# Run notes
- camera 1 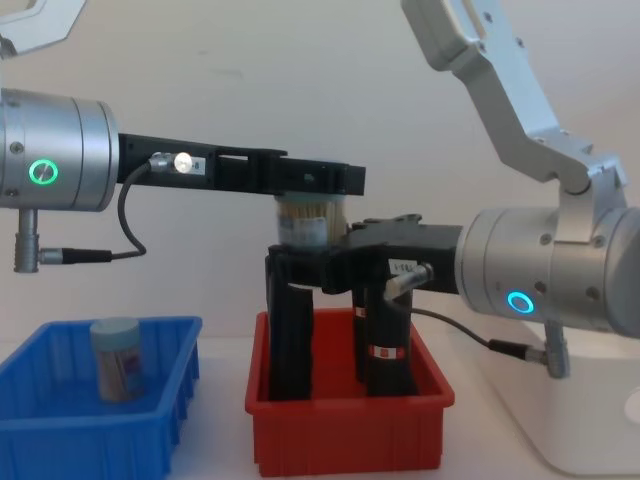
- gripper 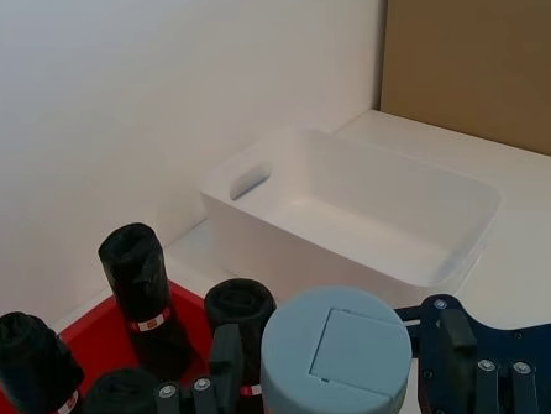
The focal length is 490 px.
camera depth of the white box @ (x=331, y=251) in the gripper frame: 44.0 centimetres
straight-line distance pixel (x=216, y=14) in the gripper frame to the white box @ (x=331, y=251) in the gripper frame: 32.7 centimetres
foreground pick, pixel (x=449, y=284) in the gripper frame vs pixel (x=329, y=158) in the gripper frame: Pixel (x=449, y=284) in the gripper frame
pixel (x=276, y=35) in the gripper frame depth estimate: 67.1 centimetres
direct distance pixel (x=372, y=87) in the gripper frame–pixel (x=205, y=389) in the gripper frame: 86.5 centimetres
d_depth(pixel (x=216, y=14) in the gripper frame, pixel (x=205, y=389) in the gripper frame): 41.2 centimetres
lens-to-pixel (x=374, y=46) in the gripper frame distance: 89.9 centimetres
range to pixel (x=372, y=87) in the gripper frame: 94.8 centimetres
